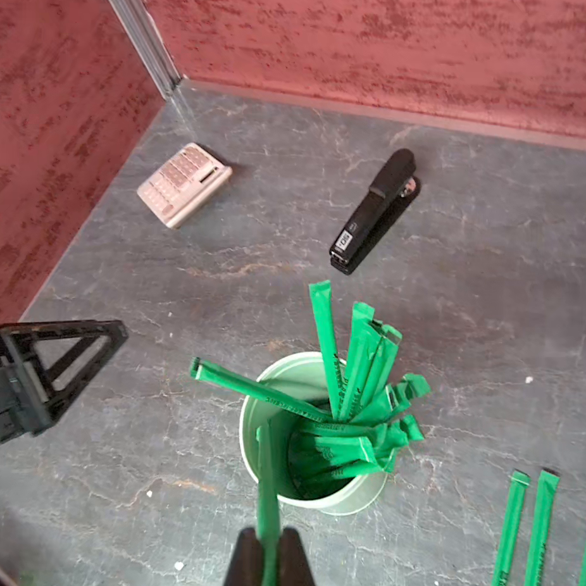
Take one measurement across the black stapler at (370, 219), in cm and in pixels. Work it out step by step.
Real size ≈ 14.8 cm
Opposite edges: (334, 267), (414, 162)
Size in pixels = √((414 - 334)² + (267 - 162)²) = 132 px
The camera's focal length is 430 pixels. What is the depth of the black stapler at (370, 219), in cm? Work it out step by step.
Depth = focal length × real size / size in pixels = 430 × 14.8 / 132 = 48.2 cm
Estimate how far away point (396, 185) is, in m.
0.499
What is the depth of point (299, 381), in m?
0.363
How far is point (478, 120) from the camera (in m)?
0.568
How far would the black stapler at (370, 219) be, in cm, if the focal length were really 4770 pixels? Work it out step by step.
Depth = focal length × real size / size in pixels = 4770 × 14.8 / 132 = 534.8 cm
